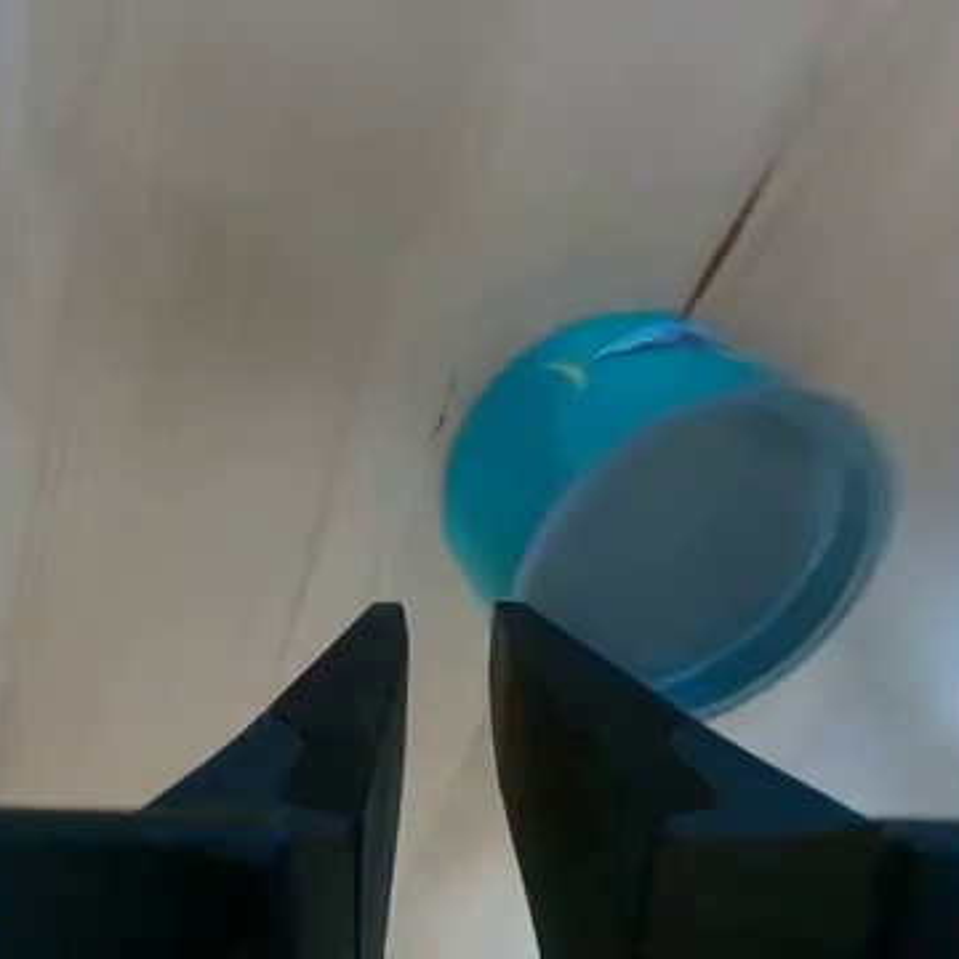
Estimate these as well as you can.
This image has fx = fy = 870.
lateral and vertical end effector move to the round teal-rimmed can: 1.4 inches right; 0.5 inches up
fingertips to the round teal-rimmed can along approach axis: 1.0 inches
